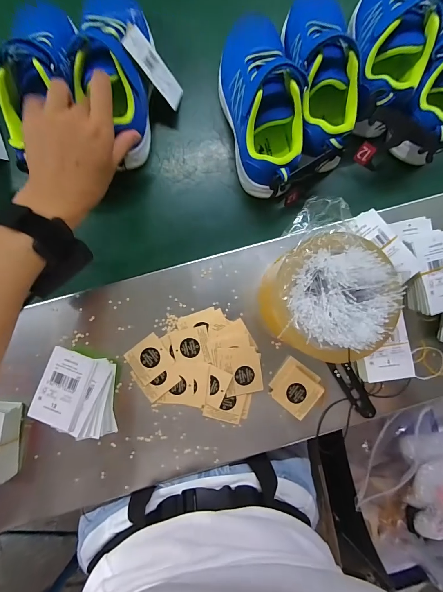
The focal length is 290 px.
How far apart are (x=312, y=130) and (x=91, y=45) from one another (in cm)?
24.5

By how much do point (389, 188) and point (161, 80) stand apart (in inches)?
13.14

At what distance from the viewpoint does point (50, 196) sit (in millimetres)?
257

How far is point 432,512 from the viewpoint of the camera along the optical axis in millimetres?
496

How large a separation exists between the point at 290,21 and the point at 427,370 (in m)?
0.450

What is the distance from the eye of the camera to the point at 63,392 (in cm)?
31.6

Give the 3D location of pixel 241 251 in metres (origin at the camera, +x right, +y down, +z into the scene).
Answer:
(0.024, -0.053, 0.352)

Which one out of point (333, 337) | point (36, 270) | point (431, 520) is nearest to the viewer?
point (333, 337)

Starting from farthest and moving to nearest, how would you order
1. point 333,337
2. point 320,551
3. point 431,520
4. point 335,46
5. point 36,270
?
point 431,520 > point 335,46 > point 320,551 > point 36,270 > point 333,337

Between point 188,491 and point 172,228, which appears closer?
point 188,491

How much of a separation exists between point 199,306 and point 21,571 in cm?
130.7

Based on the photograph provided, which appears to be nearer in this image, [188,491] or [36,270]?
[36,270]

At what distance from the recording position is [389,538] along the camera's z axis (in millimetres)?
531

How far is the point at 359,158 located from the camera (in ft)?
1.208

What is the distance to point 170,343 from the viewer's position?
0.343 metres

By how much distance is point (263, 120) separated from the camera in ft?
1.081

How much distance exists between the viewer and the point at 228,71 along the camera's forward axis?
13.38 inches

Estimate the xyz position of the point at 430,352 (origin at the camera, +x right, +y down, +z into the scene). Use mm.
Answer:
(255, 69, 358)

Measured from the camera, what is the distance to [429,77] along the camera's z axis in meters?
0.333

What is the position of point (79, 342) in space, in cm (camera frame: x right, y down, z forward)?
(-16.5, 5.4, 34.1)

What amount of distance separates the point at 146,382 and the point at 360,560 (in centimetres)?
57.9

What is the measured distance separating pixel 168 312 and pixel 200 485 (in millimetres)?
200

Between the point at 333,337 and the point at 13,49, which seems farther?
the point at 13,49
